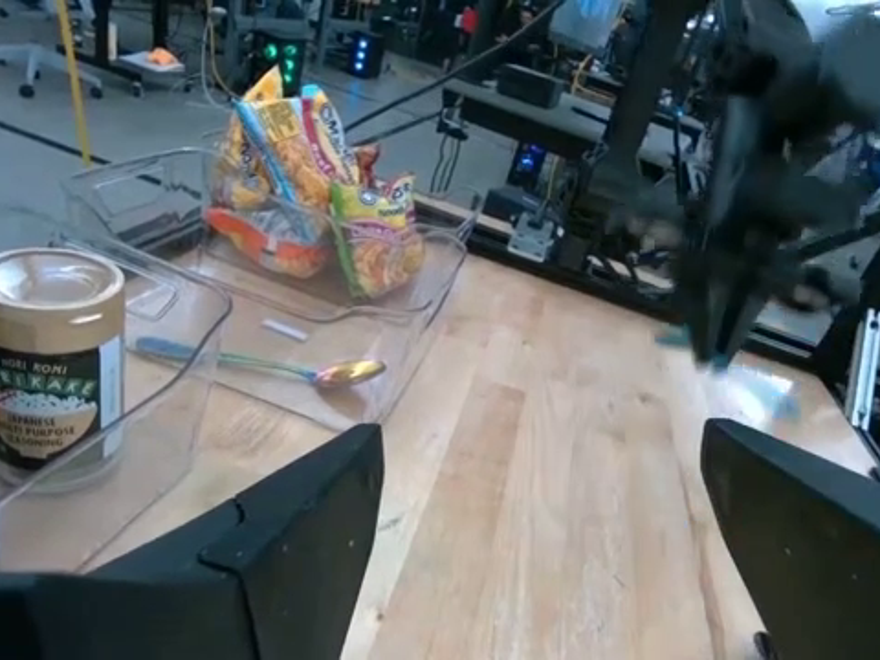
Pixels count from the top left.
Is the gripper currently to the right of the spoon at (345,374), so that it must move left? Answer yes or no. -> yes
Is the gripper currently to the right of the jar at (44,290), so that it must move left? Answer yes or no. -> yes
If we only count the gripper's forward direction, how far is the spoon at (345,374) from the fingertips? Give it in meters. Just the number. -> 0.321
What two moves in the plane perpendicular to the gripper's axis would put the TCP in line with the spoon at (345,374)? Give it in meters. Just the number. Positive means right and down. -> (-0.117, 0.128)
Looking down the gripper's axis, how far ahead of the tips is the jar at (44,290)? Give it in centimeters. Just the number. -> 15.6
